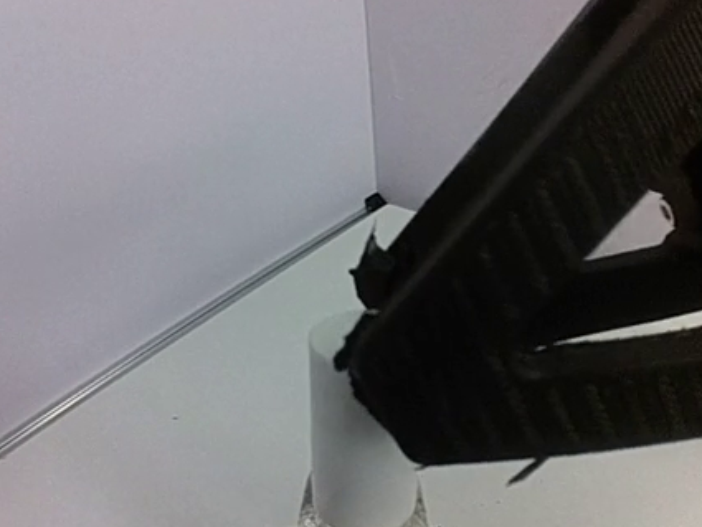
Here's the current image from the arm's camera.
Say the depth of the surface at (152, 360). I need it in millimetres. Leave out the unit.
585

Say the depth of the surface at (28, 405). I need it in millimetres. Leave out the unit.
531

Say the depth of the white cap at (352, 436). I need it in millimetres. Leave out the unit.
70

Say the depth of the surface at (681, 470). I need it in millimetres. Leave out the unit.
404

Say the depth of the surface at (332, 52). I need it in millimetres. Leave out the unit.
742

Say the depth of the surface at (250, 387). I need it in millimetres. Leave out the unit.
545

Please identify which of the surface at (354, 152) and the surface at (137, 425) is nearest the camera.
surface at (137, 425)

